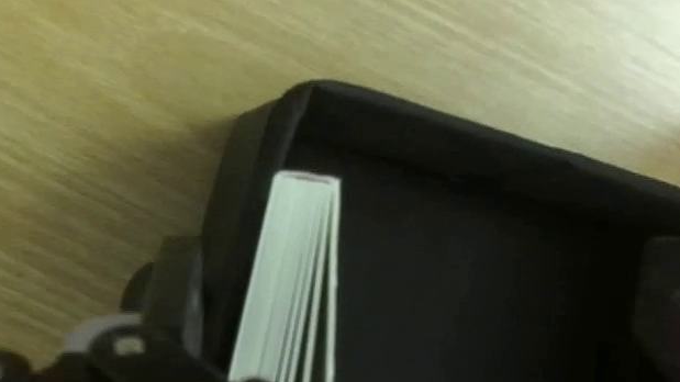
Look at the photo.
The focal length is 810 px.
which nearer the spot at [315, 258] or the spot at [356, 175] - The spot at [315, 258].
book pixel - [292, 269]
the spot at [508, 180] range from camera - 26.8 cm.
